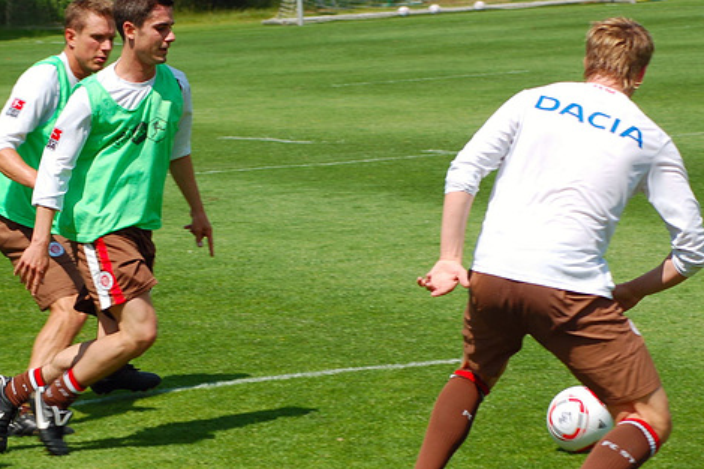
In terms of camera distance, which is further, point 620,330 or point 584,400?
point 584,400

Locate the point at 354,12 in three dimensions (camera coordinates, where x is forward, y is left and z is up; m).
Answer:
(77.84, -0.06, 5.73)

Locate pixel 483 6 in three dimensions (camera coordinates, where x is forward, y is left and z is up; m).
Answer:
(76.63, -3.34, 5.80)

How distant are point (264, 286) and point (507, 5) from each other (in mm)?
59673

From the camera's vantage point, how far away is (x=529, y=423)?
40.8ft

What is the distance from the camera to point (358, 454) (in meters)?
11.7

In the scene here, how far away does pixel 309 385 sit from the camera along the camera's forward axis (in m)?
13.9

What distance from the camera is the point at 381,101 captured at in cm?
3916

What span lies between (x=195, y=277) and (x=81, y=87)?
7.50 metres

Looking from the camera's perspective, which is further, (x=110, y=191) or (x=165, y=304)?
(x=165, y=304)

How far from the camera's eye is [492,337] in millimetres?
9660

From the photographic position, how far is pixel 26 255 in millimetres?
11655

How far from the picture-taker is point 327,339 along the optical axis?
15593 millimetres

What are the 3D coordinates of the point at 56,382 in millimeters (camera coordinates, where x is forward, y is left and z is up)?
(12106, 1190, -596)

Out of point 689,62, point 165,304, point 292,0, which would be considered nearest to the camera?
point 165,304

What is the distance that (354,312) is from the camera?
16.8 m

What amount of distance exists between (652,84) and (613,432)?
30133mm

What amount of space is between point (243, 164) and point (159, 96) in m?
17.4

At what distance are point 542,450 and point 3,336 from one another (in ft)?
17.1

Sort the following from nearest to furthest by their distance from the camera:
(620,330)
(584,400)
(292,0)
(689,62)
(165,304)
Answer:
(620,330), (584,400), (165,304), (689,62), (292,0)

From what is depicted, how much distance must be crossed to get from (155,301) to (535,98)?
8.70 meters

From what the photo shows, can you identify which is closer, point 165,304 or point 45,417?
point 45,417

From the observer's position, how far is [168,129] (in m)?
12.1
